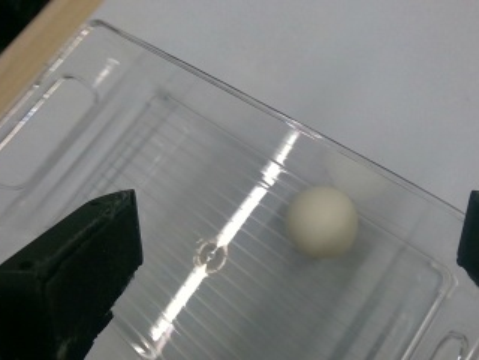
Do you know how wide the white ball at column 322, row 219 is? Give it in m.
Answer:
0.038 metres.
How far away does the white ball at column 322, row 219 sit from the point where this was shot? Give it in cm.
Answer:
17.2 centimetres.
